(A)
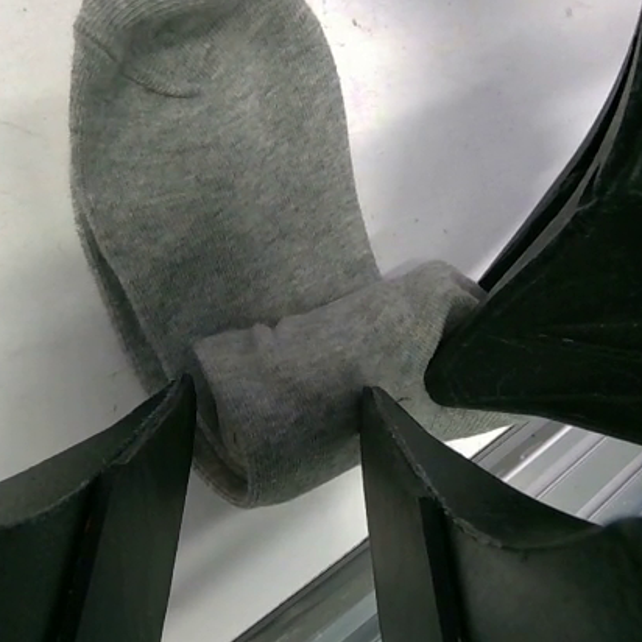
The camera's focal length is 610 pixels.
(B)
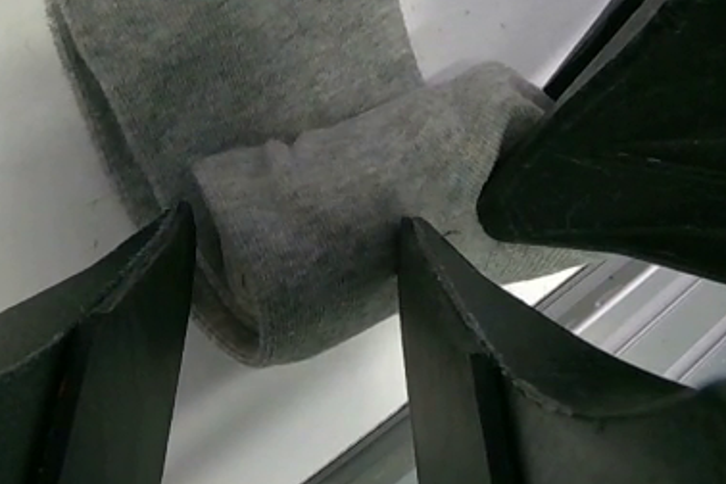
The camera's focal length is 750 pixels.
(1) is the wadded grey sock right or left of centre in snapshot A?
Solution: left
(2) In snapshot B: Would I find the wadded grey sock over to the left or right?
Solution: left
